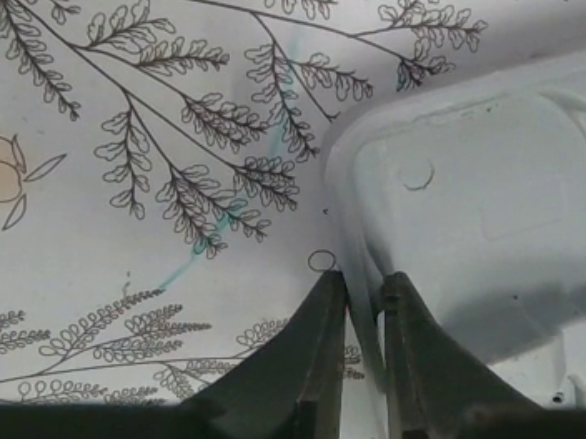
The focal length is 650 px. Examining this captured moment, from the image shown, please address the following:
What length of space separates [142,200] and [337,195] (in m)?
0.041

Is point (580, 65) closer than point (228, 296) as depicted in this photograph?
Yes

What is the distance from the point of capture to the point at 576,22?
14.0 cm

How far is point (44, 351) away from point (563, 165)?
124 mm

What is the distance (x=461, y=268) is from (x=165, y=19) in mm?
86

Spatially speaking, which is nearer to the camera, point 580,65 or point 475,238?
point 580,65

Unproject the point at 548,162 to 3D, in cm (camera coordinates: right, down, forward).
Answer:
(6.0, -1.4, 14.6)

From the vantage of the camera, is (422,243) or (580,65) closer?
(580,65)

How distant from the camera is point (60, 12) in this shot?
0.409ft

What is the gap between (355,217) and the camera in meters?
0.144

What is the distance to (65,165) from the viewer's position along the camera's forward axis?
0.441 ft

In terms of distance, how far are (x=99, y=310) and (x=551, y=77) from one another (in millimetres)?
109

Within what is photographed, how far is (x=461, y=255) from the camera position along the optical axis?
152mm

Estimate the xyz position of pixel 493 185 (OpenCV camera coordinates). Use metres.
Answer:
(0.047, -0.008, 0.146)

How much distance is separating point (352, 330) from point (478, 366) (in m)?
0.068

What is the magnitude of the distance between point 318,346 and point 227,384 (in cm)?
1.8

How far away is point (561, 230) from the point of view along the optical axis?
152mm

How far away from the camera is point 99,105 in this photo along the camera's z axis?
132 millimetres

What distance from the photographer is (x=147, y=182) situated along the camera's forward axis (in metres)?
0.138

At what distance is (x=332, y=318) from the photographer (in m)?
0.116

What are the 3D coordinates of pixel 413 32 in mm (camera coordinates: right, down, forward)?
(26, -40, 136)
